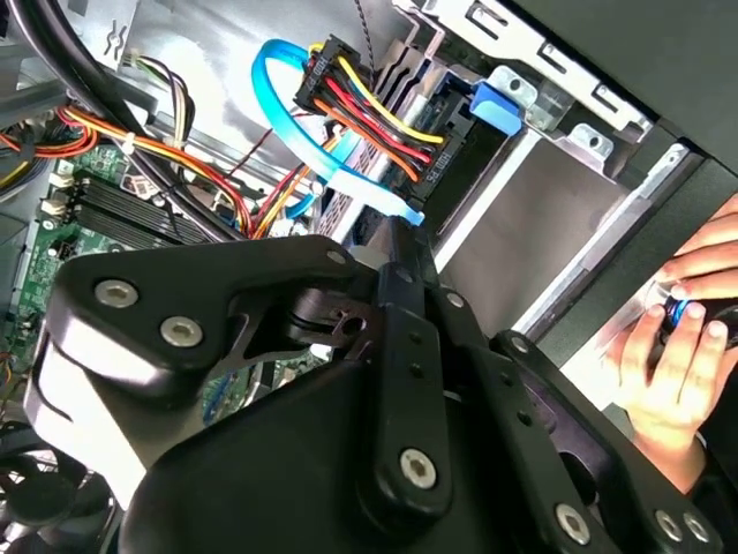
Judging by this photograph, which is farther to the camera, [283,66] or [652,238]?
[283,66]

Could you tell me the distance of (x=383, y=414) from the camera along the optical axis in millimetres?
70

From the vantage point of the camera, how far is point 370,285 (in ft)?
0.39

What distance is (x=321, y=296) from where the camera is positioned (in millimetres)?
106

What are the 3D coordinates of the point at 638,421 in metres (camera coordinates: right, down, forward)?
(0.252, 0.137, 0.421)

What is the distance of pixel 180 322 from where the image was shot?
0.07 meters

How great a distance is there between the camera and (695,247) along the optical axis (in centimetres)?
35.8

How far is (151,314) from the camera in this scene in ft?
0.23

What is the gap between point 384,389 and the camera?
0.08 meters

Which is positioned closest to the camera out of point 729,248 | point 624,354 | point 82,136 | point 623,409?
point 82,136

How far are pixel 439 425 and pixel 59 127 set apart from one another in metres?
0.29

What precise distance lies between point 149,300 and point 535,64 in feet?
0.40

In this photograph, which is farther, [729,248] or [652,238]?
[729,248]

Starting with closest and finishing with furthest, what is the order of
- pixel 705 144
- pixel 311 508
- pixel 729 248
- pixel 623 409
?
pixel 311 508 → pixel 705 144 → pixel 729 248 → pixel 623 409

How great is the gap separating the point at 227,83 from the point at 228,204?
0.08m

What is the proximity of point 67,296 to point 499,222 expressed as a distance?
0.24 m

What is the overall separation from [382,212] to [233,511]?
124 millimetres

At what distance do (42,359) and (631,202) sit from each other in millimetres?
172

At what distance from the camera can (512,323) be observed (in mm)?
222

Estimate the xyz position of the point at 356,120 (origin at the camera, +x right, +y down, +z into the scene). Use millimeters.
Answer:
(-4, -50, 148)

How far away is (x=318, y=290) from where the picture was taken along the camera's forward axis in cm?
10.6

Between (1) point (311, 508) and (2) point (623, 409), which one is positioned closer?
(1) point (311, 508)

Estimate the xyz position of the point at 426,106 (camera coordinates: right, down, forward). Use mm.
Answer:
(20, -58, 157)
